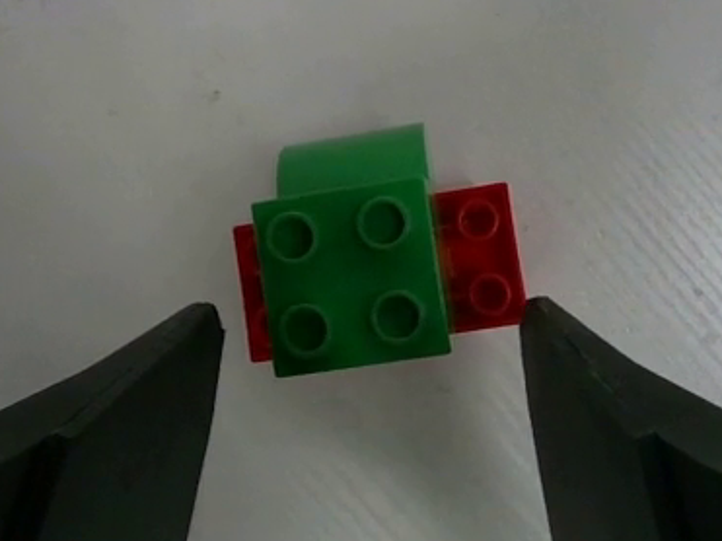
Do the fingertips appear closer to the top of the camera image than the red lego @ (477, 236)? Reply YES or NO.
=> NO.
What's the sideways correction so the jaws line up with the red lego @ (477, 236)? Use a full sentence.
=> With respect to the gripper tips, the lateral displacement of the red lego @ (477, 236) is 2.3 cm to the right.
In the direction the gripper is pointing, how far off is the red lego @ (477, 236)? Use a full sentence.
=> The axial distance from the jaws to the red lego @ (477, 236) is 2.2 cm.
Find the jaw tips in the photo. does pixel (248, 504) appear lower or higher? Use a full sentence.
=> In the photo, pixel (248, 504) appears lower than the jaw tips.
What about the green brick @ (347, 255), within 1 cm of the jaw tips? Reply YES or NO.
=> NO
